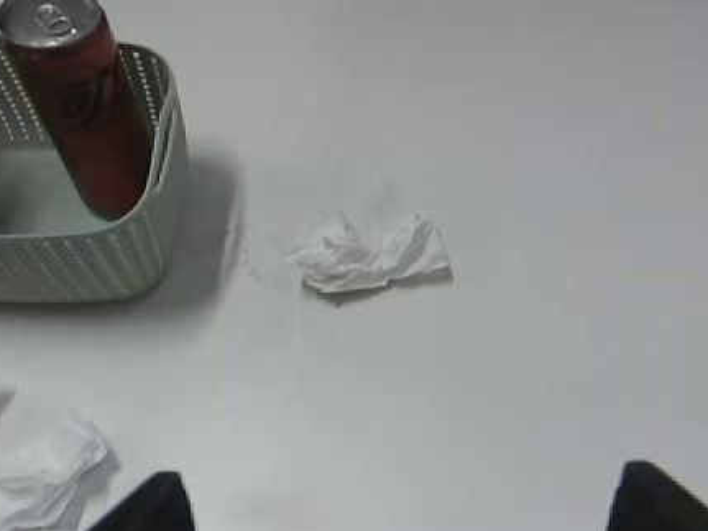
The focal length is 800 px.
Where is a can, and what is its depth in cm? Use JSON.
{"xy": [59, 41], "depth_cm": 42.0}
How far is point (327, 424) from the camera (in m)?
0.492
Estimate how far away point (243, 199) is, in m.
0.567
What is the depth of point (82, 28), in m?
0.426
